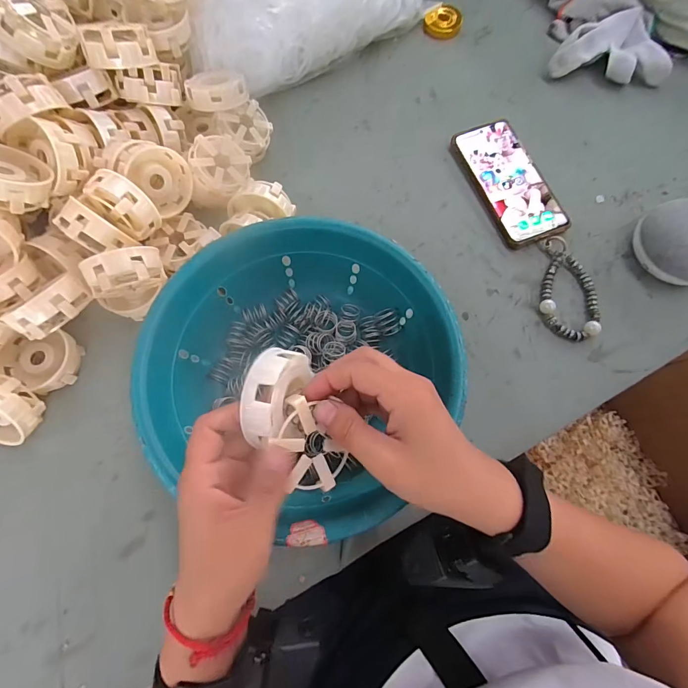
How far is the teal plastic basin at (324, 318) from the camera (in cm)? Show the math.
Edge pixels: (129, 381), (466, 381)
True size parallel to the image plane ≈ 31.4 cm
Size in the image = 466 - 129 = 337 px
Focal length ≈ 370 px
Distance from the camera = focal length · true size / size in the image = 370 · 31.4 / 337 = 34.5 cm
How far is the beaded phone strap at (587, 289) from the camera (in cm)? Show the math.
Edge pixels: (558, 235), (574, 342)
True size parallel to the image plane ≈ 12.0 cm
Size in the image = √((574 - 558)² + (342 - 235)²) = 108 px
Distance from the camera = focal length · true size / size in the image = 370 · 12.0 / 108 = 41.1 cm
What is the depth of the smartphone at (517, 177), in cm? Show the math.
Edge pixels: (474, 127), (542, 240)
True size parallel to the image plane ≈ 16.1 cm
Size in the image = √((542 - 474)² + (240 - 127)²) = 132 px
Distance from the camera = focal length · true size / size in the image = 370 · 16.1 / 132 = 45.1 cm
